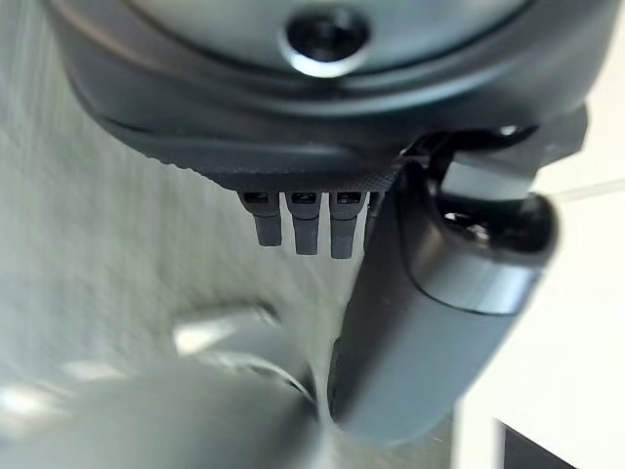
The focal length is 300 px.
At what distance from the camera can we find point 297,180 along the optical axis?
0.091 m

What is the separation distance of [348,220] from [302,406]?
0.392 feet

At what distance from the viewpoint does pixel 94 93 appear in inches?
2.05

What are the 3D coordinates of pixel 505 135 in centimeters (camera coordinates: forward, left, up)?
(5.6, -3.4, 2.1)

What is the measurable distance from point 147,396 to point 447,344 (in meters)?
0.173

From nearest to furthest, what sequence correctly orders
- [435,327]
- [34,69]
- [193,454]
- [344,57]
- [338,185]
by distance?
[344,57] → [435,327] → [338,185] → [193,454] → [34,69]

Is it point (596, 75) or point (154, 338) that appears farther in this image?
point (154, 338)

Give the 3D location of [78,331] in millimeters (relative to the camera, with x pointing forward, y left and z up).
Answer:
(533, 453, -155)

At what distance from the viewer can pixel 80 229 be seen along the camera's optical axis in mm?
508

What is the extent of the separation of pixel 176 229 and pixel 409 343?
1.835ft

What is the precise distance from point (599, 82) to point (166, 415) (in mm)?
586

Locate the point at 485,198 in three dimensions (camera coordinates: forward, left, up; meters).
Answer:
(0.061, -0.033, 0.010)

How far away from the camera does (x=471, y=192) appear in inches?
2.38

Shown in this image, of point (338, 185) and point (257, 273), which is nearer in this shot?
point (338, 185)

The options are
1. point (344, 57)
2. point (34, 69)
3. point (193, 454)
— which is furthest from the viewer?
point (34, 69)

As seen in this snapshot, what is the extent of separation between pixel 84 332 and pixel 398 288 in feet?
2.208

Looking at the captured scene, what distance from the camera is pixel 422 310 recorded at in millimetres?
67

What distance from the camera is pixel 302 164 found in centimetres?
6.6

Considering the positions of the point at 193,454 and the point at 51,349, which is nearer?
the point at 193,454

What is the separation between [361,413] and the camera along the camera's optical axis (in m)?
0.089

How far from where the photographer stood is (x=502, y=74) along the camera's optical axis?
46 mm

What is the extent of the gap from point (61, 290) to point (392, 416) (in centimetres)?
65.1

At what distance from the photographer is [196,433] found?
147mm
